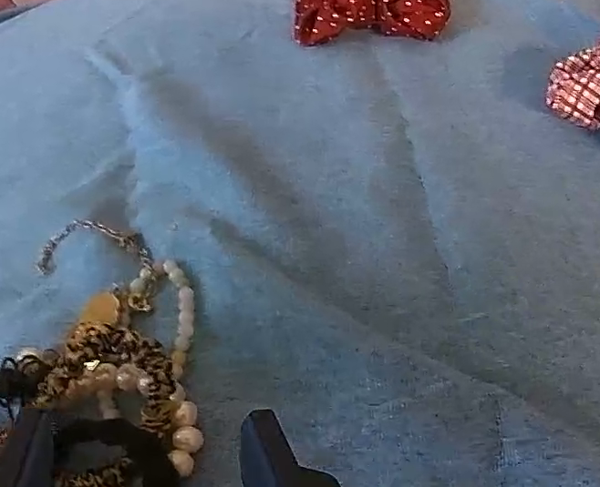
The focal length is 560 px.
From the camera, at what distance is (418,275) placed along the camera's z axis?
7.79 inches

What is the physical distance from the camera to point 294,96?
28.1 cm

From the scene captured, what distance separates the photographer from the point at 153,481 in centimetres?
15.2

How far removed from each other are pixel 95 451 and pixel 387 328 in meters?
0.106

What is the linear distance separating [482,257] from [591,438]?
0.248ft

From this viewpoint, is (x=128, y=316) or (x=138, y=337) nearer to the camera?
(x=138, y=337)

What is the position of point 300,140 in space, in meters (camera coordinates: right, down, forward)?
(0.001, -0.047, 0.257)

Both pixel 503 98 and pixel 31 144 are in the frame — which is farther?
pixel 31 144

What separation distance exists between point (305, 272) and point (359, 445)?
0.233 ft

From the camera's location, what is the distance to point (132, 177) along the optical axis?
0.883 feet

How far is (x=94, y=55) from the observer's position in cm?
37.0

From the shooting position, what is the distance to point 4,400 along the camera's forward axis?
18.6cm

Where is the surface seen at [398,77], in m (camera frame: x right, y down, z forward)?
(0.053, -0.082, 0.272)

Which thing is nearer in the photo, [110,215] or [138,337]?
[138,337]

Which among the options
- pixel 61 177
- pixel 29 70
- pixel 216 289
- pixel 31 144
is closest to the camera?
pixel 216 289

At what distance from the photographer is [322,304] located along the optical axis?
0.197m

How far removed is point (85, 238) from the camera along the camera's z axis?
0.249 m

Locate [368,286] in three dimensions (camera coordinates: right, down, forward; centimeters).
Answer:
(2.5, 1.5, 19.9)

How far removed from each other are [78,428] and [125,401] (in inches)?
0.87

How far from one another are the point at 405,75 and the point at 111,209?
0.161 meters

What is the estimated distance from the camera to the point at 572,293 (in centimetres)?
17.8

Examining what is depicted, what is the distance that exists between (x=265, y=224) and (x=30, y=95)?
24.2 centimetres

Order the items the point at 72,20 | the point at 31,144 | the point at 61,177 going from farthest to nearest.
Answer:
the point at 72,20
the point at 31,144
the point at 61,177
